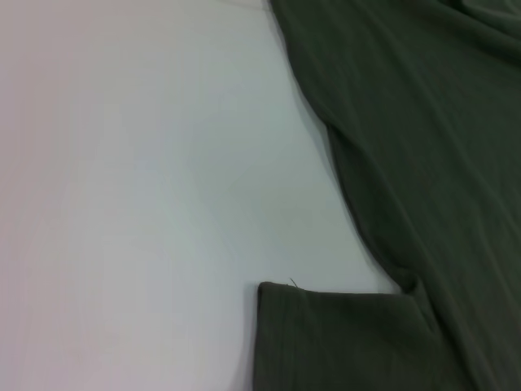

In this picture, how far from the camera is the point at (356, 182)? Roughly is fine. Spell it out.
Thirty centimetres.

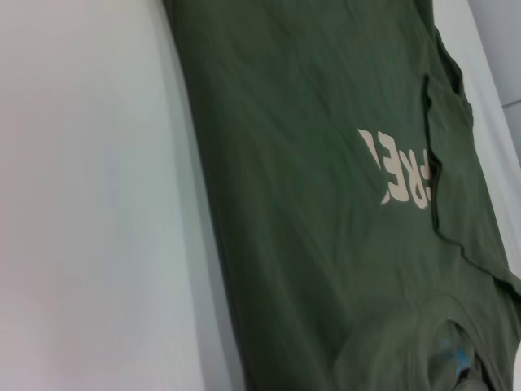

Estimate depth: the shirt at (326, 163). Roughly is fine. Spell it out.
Twenty-nine centimetres.

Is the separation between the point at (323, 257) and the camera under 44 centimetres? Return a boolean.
True

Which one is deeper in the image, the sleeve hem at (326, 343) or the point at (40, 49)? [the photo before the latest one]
The point at (40, 49).

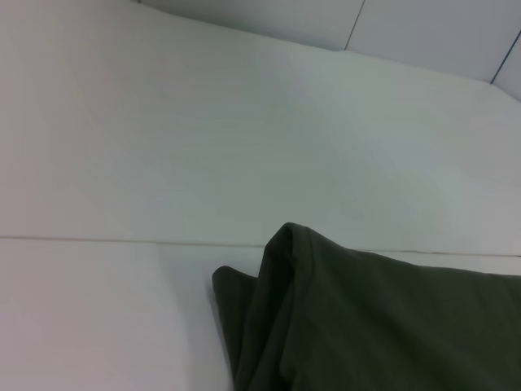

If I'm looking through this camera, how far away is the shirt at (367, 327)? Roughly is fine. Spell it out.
Thirty-three centimetres.

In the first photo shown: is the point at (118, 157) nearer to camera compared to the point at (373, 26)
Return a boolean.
True

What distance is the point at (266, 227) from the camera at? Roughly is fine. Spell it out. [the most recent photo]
Forty centimetres.

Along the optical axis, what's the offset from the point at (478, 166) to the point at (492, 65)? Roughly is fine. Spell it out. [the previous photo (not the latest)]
Thirty-eight centimetres.

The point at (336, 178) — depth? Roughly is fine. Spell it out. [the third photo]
Fifty-one centimetres.

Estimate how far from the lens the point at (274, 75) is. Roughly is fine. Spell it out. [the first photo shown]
Thirty-five centimetres.

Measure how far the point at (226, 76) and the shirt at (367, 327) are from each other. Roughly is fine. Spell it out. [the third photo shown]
Forty-three centimetres.

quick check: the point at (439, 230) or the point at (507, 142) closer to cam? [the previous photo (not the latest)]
The point at (439, 230).

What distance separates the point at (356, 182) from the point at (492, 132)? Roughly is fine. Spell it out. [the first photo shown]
Seventeen centimetres.

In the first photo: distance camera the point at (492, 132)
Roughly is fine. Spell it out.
Forty-one centimetres.

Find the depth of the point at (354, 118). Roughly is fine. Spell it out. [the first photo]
Thirty-five centimetres.

